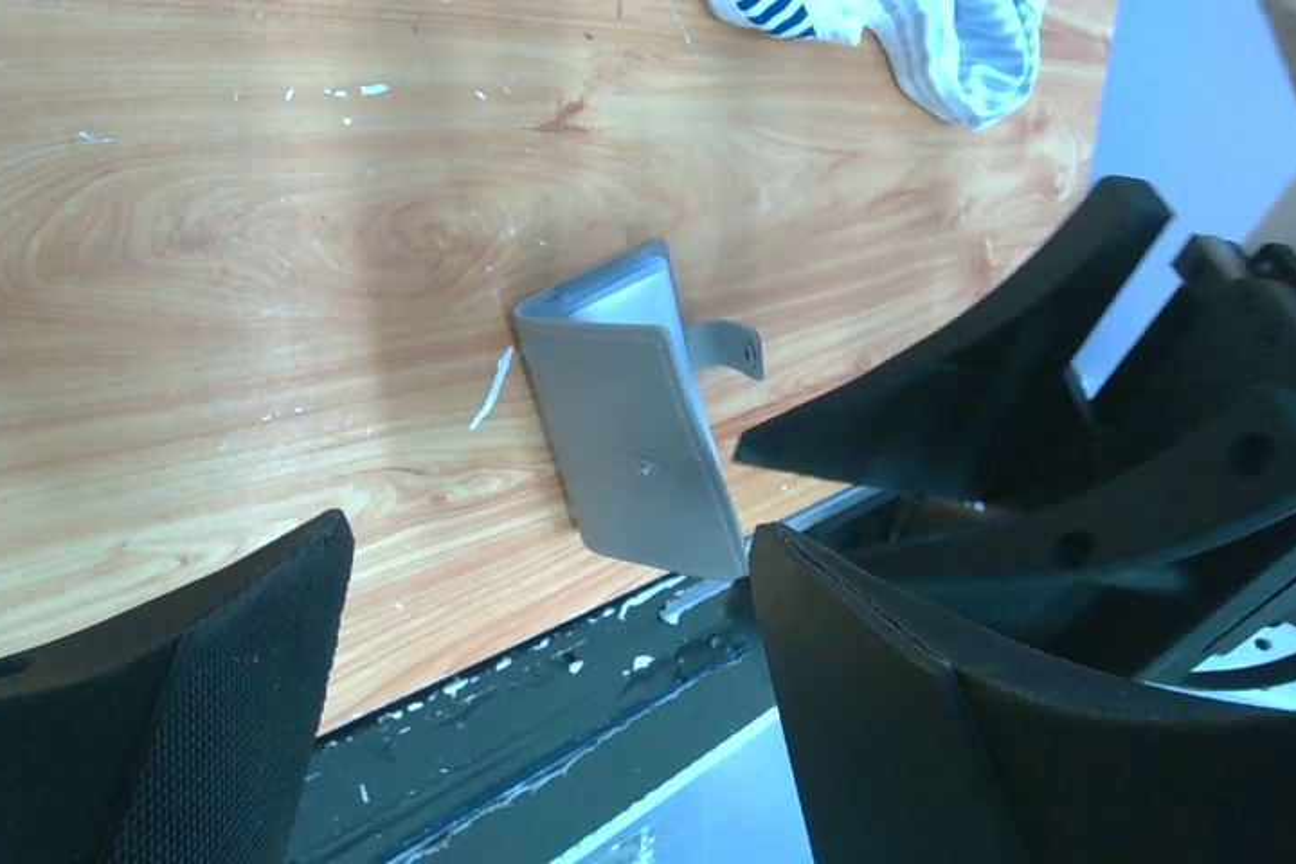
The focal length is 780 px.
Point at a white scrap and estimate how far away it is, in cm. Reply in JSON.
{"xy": [504, 360], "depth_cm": 28.7}
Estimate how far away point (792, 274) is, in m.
0.382
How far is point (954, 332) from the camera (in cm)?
21.1
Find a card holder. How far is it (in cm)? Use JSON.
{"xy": [616, 355], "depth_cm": 25.7}
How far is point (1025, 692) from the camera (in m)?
0.070
